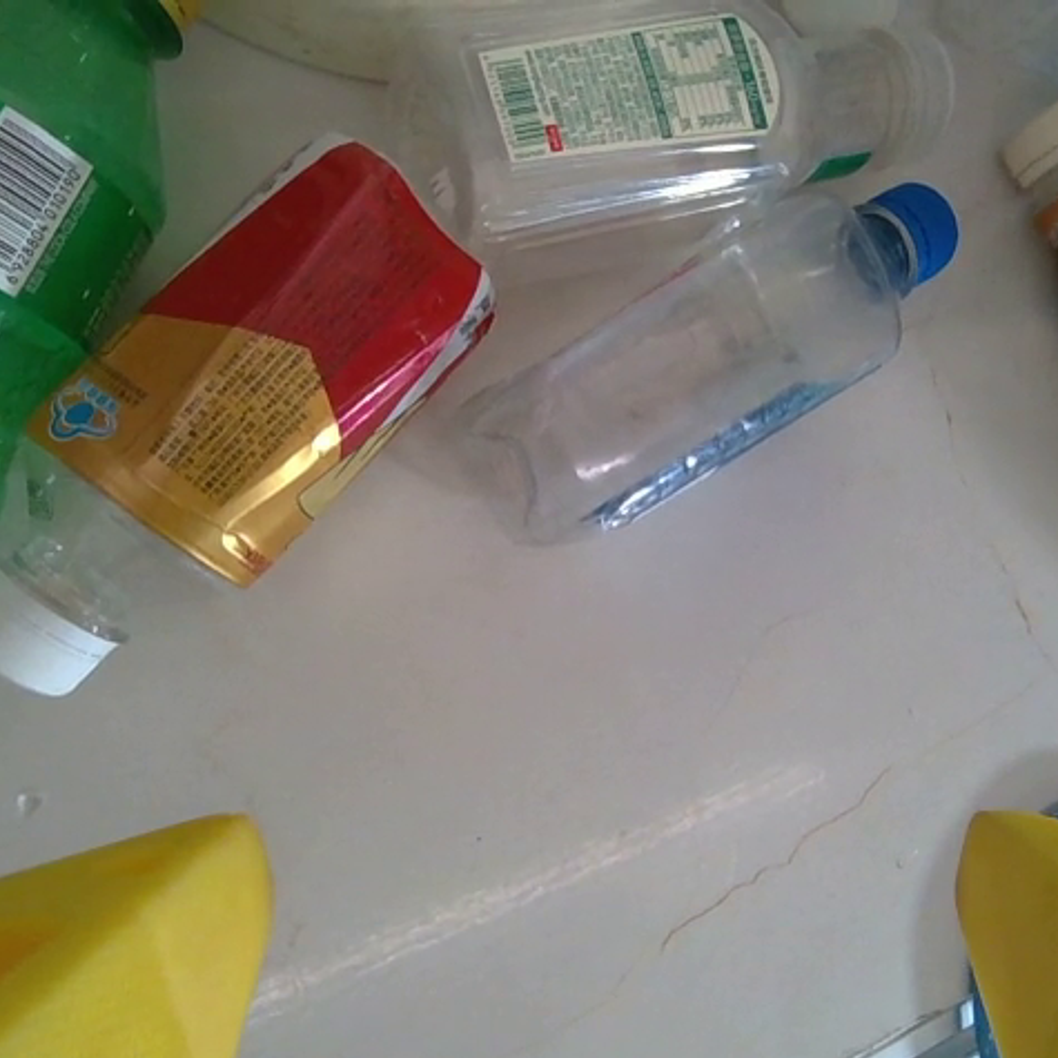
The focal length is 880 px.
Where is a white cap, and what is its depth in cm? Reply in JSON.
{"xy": [34, 647], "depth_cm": 17.5}
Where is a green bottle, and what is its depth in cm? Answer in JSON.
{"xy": [25, 210], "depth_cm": 16.6}
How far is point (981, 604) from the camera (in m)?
0.31
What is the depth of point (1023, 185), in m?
0.33
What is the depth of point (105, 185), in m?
0.18
